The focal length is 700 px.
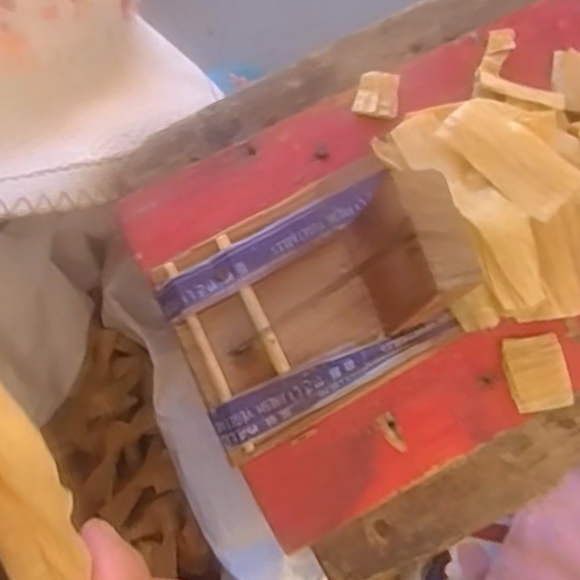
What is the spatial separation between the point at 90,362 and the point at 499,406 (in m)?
0.29

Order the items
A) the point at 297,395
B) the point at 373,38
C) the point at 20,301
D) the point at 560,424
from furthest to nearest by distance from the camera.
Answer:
the point at 20,301 > the point at 373,38 > the point at 560,424 > the point at 297,395

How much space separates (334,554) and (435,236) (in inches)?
5.95

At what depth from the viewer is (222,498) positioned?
14.69 inches

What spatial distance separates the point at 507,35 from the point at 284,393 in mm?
200

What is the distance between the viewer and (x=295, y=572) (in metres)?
0.36

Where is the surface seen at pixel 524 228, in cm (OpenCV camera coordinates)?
(9.2, -2.5, 27.5)

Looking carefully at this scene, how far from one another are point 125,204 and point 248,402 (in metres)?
0.11

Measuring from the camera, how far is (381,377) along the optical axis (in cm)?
28.3

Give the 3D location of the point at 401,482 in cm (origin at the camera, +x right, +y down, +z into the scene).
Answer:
(4.6, 7.9, 29.5)

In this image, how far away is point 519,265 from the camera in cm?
27.9

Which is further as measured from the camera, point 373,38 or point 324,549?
point 373,38

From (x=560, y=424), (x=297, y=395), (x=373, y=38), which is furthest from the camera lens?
(x=373, y=38)

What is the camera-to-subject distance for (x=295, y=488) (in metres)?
0.29

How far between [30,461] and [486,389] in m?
0.20

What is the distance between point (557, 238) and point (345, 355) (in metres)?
0.10

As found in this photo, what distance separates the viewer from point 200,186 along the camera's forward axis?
31.8 cm

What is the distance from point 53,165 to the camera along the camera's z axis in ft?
1.07

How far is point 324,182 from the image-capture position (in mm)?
300

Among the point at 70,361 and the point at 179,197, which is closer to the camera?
the point at 179,197

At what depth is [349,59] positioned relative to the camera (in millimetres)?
345

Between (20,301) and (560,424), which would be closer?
(560,424)

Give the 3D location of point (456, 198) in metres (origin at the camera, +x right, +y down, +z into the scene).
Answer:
(0.066, -0.037, 0.278)
